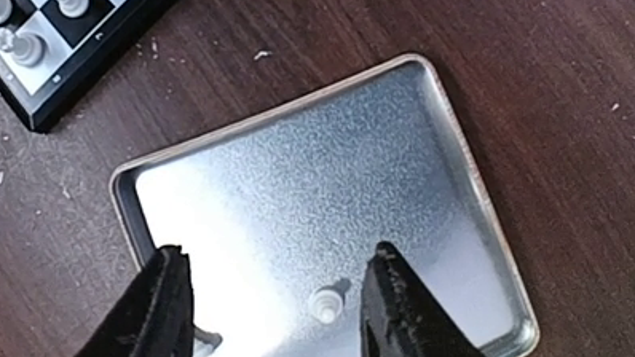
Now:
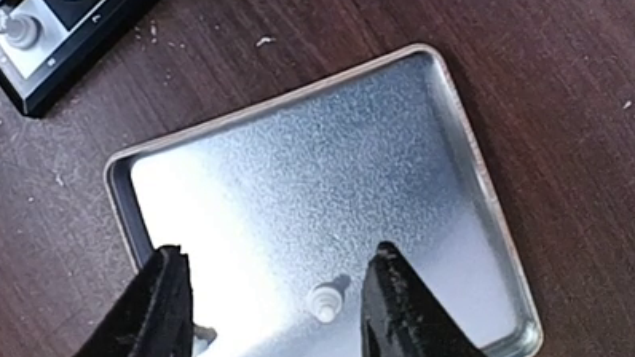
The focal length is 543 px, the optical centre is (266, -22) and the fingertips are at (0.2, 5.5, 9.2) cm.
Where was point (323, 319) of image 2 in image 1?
[325, 321]
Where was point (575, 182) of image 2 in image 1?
[566, 183]
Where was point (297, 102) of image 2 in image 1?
[294, 113]
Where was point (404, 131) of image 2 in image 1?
[398, 138]
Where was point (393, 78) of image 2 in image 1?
[386, 87]
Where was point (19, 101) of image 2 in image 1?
[26, 117]
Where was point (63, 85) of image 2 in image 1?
[68, 100]
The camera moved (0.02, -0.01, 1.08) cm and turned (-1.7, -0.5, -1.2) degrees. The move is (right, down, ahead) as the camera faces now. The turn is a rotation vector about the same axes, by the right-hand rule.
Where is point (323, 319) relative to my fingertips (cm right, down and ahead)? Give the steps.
In image 1: (325, 321)
Lens distortion: too large to triangulate
Depth by eye ≈ 21.7 cm
Right of the camera ≈ 2.7 cm
Down from the camera ≈ 15.9 cm
From the fingertips = (right, down, depth) - fingertips = (2.7, 15.9, 21.7) - (0.2, 5.5, 9.2) = (2.5, 10.4, 12.5) cm
Is that point where the fingertips would close? no
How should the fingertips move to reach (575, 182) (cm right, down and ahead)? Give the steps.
In image 1: (566, 183)
Lens distortion: too large to triangulate
Depth by eye ≈ 22.8 cm
Right of the camera ≈ 15.4 cm
Down from the camera ≈ 10.2 cm
From the fingertips = (right, down, depth) - fingertips = (15.4, 10.2, 22.8) - (0.2, 5.5, 9.2) = (15.2, 4.7, 13.6) cm
Is that point where the fingertips would close? no
